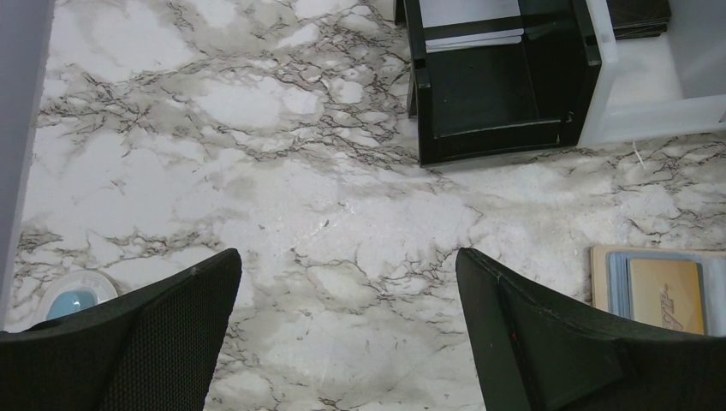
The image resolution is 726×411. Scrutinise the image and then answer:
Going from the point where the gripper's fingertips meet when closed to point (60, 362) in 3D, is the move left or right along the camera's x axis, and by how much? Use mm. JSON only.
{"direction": "left", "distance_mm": 43}

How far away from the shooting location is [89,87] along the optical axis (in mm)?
343

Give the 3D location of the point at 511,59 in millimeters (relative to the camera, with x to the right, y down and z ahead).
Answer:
(126, -131, 321)

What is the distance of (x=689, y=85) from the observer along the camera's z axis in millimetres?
306

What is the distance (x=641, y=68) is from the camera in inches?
12.33

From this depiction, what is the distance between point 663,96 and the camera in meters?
0.31

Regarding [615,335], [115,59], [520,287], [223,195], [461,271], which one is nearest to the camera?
[615,335]

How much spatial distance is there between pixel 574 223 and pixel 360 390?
21.8 centimetres

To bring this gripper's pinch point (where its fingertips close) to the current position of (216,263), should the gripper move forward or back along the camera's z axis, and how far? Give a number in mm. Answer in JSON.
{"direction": "back", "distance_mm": 26}

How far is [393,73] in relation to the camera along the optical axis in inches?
12.91

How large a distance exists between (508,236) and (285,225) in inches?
7.23

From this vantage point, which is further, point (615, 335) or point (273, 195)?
point (273, 195)

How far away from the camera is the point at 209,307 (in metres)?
0.12

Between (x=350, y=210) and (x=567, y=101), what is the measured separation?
0.18m

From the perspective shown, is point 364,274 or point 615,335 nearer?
point 615,335

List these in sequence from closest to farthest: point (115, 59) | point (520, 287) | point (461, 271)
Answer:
1. point (520, 287)
2. point (461, 271)
3. point (115, 59)

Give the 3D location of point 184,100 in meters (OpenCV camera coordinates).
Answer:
(-0.166, -0.100, 0.335)

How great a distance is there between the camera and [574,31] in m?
0.25

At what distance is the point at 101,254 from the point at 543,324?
0.36 metres

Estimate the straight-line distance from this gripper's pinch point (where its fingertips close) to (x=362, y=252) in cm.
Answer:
15.7

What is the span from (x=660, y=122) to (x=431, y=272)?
0.20 m

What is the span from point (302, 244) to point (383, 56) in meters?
0.18

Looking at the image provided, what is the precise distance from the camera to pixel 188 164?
32.6 cm

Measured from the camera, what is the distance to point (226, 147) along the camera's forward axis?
0.33 meters

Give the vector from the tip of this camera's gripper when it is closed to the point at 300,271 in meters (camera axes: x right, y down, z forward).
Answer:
(-0.047, 0.032, 0.157)

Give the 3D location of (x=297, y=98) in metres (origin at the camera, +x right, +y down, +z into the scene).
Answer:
(-0.061, -0.099, 0.329)

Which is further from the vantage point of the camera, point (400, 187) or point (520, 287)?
point (400, 187)
